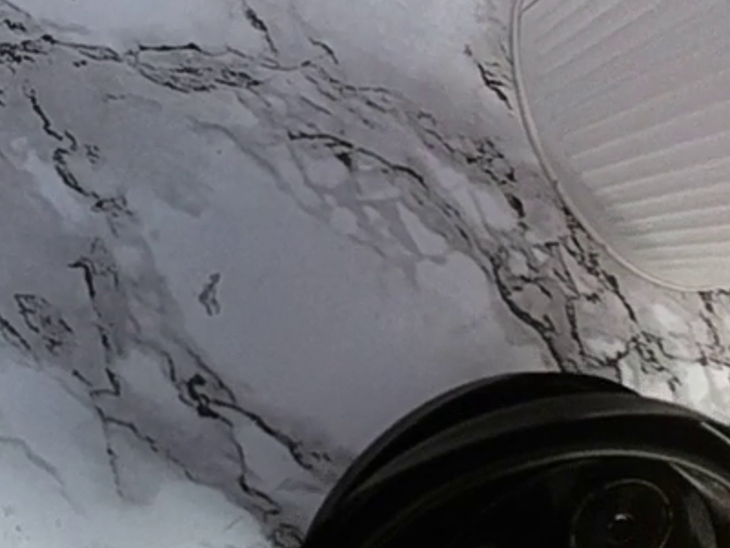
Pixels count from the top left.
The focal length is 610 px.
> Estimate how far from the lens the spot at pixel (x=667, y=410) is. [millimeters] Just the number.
79
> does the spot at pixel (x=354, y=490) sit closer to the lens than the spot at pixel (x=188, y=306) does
yes
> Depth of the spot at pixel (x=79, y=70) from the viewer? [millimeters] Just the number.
115
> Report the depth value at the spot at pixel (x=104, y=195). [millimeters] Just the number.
116
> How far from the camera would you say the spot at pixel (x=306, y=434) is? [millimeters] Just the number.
124
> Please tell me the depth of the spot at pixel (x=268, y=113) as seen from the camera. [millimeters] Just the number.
124
